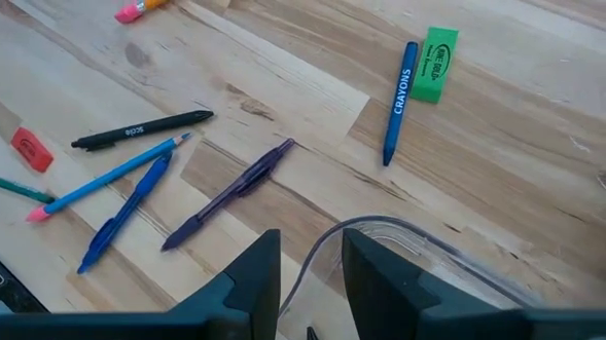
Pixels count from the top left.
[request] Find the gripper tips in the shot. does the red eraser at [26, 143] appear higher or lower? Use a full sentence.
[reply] The red eraser at [26, 143] is higher in the shot.
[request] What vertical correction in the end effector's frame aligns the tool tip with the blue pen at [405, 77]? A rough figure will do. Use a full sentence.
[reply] The up/down move of the end effector in its own frame that lines it up with the blue pen at [405, 77] is 4 cm up.
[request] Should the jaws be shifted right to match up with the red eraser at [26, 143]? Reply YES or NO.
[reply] NO
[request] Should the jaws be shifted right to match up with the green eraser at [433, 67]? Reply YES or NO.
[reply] YES
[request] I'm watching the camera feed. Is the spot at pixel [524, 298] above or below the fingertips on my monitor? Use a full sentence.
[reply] The spot at pixel [524, 298] appears below the fingertips in the image.
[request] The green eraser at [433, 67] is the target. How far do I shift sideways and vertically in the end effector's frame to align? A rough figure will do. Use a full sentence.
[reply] To line the gripper up with the green eraser at [433, 67] in its own frame, it should move 9 cm to the right and 5 cm up.
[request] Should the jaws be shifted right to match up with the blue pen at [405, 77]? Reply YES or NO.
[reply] YES
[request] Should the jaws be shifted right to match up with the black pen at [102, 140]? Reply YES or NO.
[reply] NO
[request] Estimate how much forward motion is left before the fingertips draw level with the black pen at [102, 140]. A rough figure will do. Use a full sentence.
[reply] The approach-axis offset between the TCP and the black pen at [102, 140] is 20 cm.
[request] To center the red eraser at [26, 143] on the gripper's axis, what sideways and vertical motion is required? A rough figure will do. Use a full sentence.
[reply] The sideways and vertical offset from the gripper's axis to the red eraser at [26, 143] is 27 cm to the left and 2 cm down.
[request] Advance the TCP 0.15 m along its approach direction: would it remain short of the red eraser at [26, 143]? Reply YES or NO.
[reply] YES
